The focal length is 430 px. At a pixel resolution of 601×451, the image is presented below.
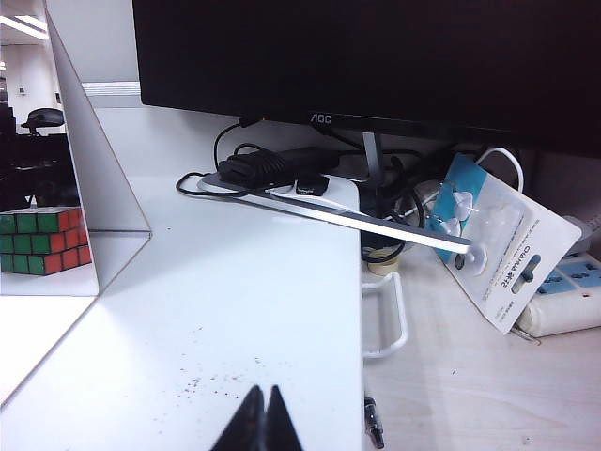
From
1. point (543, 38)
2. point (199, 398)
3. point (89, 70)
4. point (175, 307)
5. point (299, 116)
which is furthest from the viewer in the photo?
point (89, 70)

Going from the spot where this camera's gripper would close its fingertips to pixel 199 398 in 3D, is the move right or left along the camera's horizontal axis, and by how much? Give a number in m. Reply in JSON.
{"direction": "left", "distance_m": 0.050}

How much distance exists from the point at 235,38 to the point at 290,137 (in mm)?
166

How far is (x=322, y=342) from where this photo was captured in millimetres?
275

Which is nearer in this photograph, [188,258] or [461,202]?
[188,258]

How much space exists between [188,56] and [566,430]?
0.51 m

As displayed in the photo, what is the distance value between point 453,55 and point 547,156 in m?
0.26

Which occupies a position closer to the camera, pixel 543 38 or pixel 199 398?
pixel 199 398

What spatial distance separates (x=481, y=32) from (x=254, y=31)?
0.23 meters

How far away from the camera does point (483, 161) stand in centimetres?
44.3

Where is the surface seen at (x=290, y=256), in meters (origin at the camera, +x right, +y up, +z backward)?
(-0.013, -0.029, -0.370)

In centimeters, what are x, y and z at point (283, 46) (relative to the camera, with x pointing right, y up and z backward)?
(-2.4, 18.4, -44.4)

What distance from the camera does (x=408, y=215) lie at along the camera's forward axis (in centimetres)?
50.5

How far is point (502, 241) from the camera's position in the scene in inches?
14.58

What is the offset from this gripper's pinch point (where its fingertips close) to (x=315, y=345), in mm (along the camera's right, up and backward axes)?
(15, -40, -177)

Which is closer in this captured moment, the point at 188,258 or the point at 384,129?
the point at 188,258

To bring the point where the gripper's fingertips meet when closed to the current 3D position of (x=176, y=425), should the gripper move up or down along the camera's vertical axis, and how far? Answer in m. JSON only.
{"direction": "down", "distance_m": 0.068}

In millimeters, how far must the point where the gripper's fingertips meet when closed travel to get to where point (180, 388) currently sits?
172

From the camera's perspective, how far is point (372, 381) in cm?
31.5

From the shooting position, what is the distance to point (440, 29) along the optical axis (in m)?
0.37

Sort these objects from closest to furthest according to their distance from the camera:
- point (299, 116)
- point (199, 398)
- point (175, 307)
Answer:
point (199, 398) → point (175, 307) → point (299, 116)

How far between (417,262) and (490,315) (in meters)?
0.10

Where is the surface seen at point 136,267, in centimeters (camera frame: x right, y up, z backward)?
(-14.4, -3.7, -36.5)

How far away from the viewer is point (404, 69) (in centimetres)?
39.6

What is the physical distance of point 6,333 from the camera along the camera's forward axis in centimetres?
29.3

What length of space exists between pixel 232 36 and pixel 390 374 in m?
0.38

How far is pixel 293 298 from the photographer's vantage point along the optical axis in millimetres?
317
